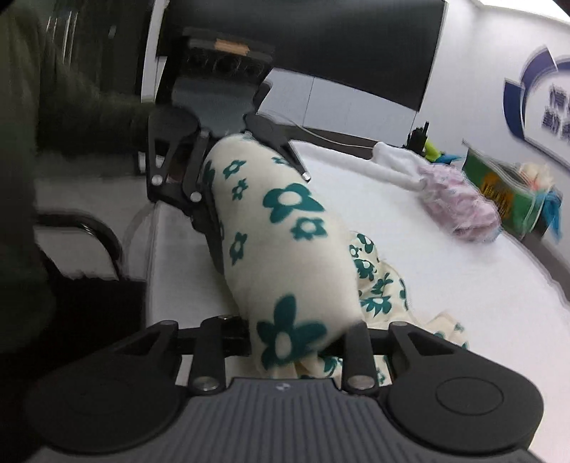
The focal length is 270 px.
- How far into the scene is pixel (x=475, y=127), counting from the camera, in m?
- 2.02 m.
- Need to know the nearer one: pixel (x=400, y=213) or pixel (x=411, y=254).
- Pixel (x=411, y=254).
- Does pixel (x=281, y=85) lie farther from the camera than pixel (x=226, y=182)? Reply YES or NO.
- YES.
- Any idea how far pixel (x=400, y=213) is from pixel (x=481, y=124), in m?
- 2.64 m.
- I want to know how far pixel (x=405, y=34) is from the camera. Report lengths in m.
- 1.68 m.
